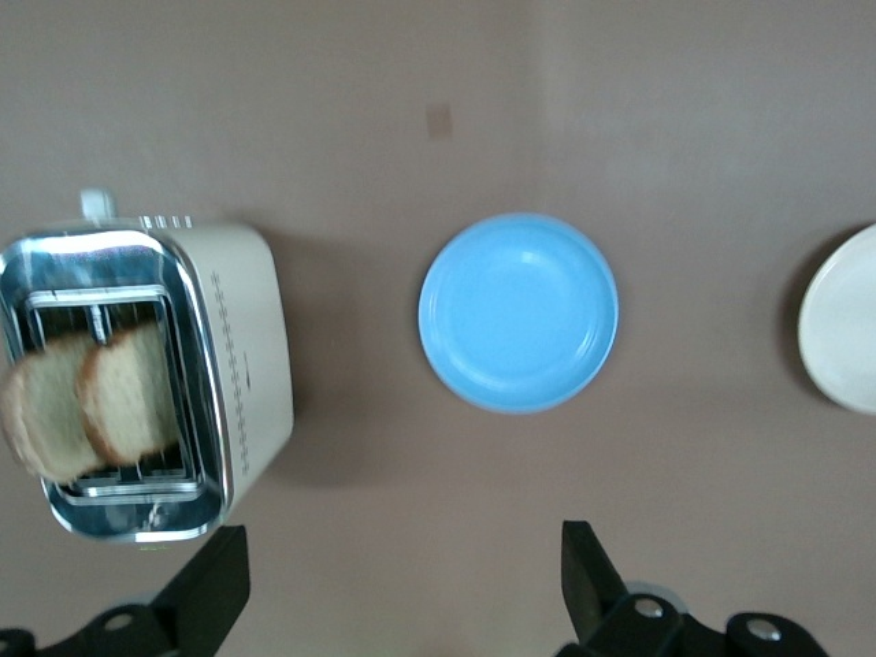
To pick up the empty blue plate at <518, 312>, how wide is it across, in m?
Roughly 0.201 m.
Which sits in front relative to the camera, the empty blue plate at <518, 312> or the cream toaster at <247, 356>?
Closer: the cream toaster
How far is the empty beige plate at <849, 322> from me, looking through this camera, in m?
I'd estimate 0.529 m.
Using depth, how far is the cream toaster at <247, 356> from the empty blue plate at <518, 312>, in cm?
Close to 26.4 cm.
